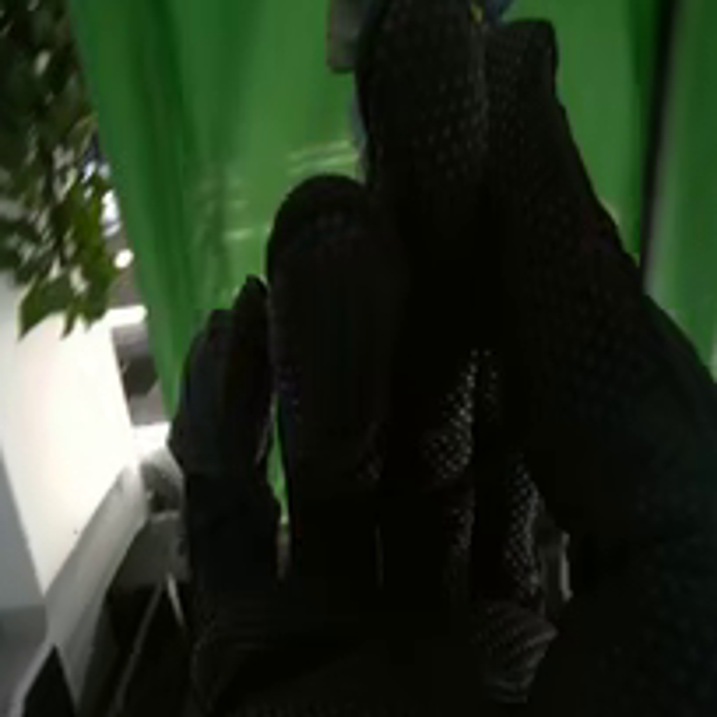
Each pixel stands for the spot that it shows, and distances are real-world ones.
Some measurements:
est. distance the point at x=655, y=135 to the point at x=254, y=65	3.9 feet
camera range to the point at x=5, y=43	6.9 feet
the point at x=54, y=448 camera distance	8.4 feet
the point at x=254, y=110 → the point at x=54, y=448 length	7.5 feet
